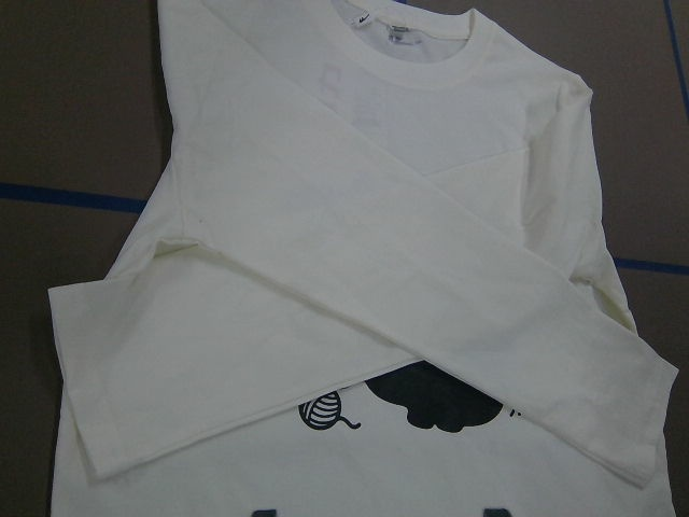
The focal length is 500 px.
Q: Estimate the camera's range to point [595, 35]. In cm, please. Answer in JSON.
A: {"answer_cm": 58.1}
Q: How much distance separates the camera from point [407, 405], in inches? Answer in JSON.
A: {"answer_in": 14.7}
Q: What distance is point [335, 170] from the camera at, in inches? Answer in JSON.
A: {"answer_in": 15.7}
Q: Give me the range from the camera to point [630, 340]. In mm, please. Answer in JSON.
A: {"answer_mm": 461}
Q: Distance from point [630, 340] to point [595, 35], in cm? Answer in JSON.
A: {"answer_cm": 35.9}
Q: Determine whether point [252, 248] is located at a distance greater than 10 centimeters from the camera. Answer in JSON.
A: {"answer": true}
